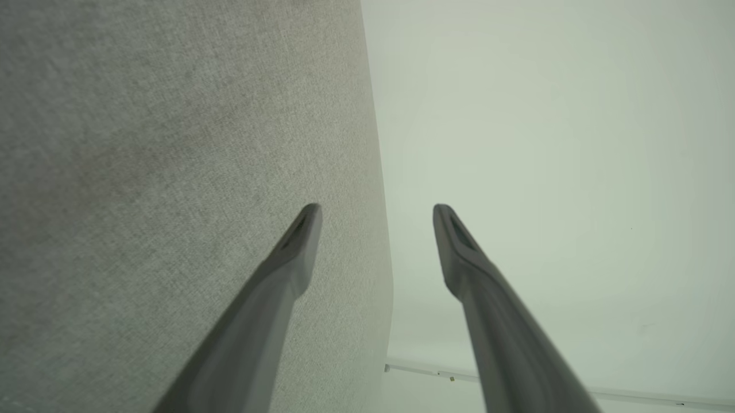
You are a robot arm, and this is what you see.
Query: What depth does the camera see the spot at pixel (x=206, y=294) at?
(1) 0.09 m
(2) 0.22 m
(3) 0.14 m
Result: (3) 0.14 m
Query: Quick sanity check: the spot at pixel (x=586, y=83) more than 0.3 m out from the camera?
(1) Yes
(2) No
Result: (1) Yes
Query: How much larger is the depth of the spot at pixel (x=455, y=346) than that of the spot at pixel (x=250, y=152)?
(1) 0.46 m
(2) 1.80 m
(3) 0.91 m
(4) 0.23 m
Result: (3) 0.91 m
